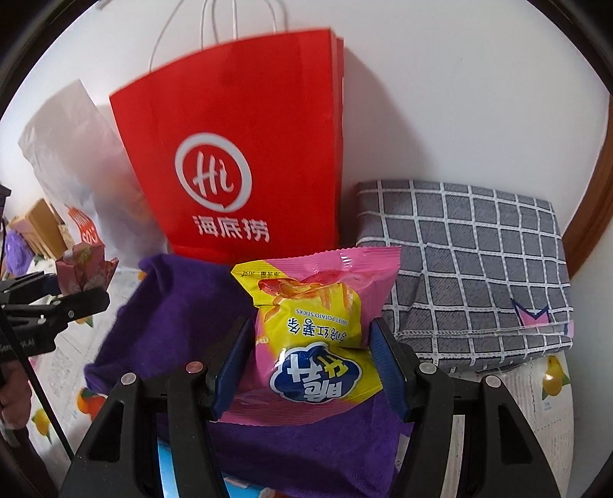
distant one of pixel column 296, row 312, pixel column 369, row 197: pixel column 369, row 197
pixel column 486, row 119 depth from viewpoint: 18.8 cm
pixel column 183, row 90 depth estimate: 13.2 cm
pixel column 292, row 81 camera distance: 12.8 cm
